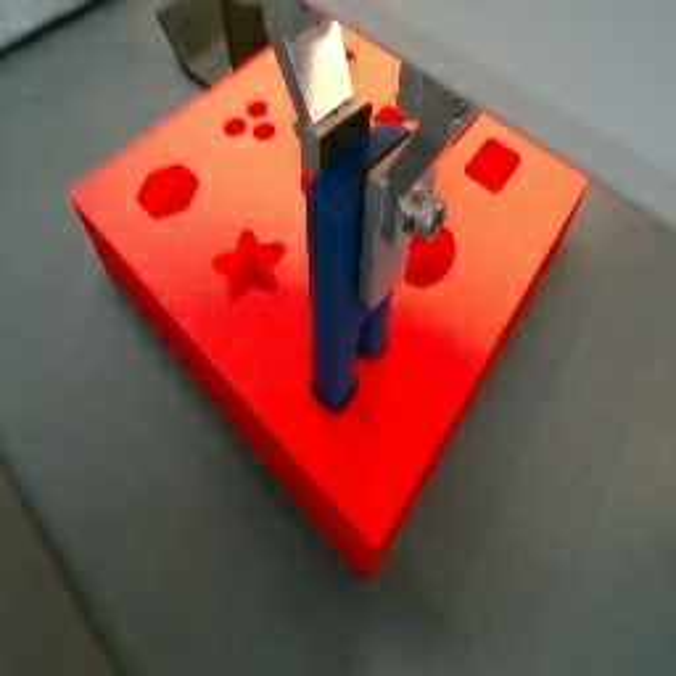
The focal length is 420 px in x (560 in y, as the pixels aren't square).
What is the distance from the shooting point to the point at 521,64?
0.067 m

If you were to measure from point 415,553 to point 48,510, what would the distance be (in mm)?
188

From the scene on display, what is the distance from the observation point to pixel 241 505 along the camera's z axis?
21.3 centimetres

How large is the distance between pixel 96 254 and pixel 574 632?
32.8 cm

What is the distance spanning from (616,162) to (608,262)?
0.270 m

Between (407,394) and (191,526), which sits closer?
(407,394)

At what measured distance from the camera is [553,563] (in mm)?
201

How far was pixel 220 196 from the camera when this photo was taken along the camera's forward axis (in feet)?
0.787

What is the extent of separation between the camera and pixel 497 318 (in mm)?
204

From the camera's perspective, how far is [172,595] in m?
0.194

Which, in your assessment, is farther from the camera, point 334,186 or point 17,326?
point 17,326

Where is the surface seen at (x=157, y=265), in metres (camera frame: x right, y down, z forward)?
(-0.091, -0.030, 0.217)

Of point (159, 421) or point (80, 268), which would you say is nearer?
point (159, 421)

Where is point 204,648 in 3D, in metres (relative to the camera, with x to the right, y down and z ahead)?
(-0.057, 0.104, 0.185)

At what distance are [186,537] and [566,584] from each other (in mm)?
186

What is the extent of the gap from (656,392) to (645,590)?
9.2 cm

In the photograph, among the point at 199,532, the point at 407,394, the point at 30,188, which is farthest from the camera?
the point at 30,188

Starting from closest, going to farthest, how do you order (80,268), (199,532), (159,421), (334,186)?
1. (334,186)
2. (199,532)
3. (159,421)
4. (80,268)

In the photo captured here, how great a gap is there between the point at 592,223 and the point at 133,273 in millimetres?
313

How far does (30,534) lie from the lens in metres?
0.195

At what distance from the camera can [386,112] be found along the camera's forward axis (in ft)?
0.912

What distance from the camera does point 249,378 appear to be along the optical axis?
7.43 inches

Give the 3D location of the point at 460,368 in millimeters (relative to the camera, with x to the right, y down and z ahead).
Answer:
(61, 10, 192)
